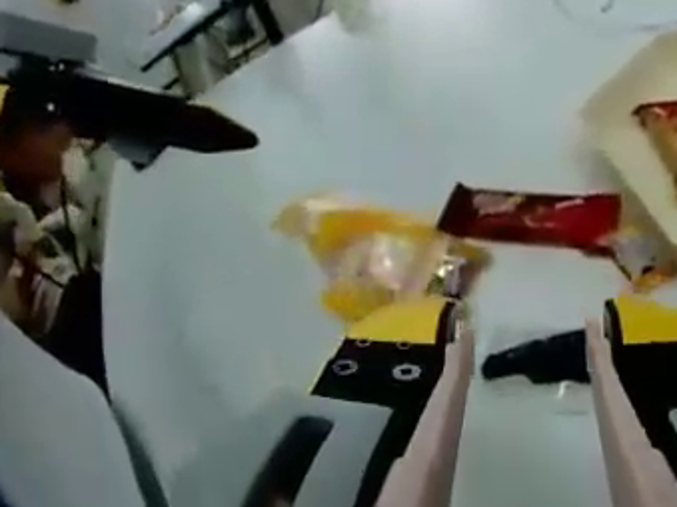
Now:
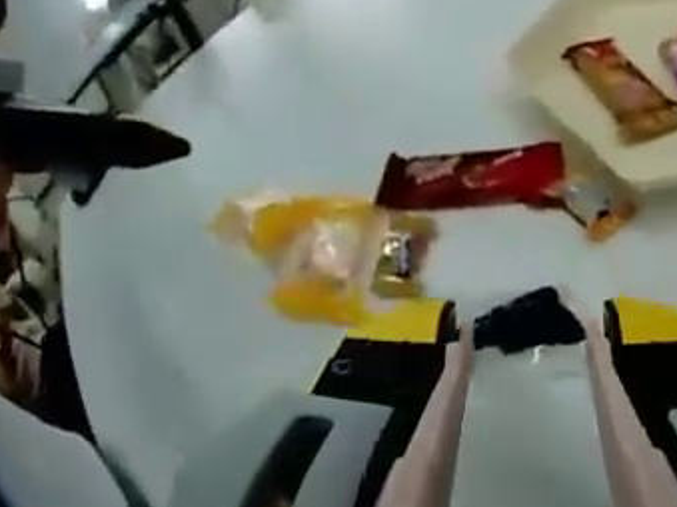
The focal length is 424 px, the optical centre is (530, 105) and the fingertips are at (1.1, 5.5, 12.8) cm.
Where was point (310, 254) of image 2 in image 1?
[367, 263]
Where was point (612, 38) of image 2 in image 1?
out of view
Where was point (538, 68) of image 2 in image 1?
[608, 122]
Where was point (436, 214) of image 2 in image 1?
[492, 245]
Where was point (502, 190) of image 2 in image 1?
[558, 233]
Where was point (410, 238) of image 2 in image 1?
[464, 263]
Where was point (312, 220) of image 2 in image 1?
[373, 232]
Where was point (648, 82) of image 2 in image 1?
out of view
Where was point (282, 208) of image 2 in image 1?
[345, 216]
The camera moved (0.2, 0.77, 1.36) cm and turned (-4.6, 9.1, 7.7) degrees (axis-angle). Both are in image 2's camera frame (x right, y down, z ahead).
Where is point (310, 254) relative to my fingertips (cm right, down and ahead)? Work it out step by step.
Match in image 1: (367, 263)
Lens distortion: too large to triangulate
Depth ≈ 18.4 cm
Right of the camera ≈ -11.1 cm
Down from the camera ≈ 7.5 cm
Offset = (right, down, depth) − fingertips = (-11.1, 7.5, 18.4) − (1.1, 5.5, 12.8) = (-12.2, 2.0, 5.6) cm
Between the fingers? no
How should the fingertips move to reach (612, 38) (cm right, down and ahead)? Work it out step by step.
Match in image 1: out of view, so can't triangulate
Depth ≈ 26.1 cm
Right of the camera = (x − centre x) × depth / focal length = (612 − 530) × 26.1 / 424 = 5.0 cm
Down from the camera = (y − centre y) × depth / focal length = (38 − 105) × 26.1 / 424 = -4.1 cm
Offset = (right, down, depth) − fingertips = (5.0, -4.1, 26.1) − (1.1, 5.5, 12.8) = (3.9, -9.6, 13.3) cm
Between the fingers? no
